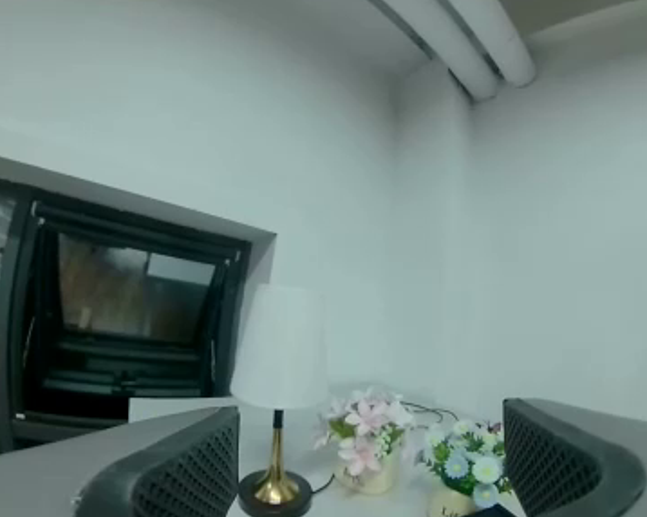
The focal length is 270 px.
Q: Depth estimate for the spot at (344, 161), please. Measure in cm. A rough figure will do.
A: 124
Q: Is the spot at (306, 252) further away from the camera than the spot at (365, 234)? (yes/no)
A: no
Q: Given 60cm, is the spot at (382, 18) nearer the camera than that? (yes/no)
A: no
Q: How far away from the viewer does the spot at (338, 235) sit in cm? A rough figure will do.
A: 119
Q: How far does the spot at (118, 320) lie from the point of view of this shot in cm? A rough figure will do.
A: 123
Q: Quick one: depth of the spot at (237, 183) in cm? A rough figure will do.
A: 97
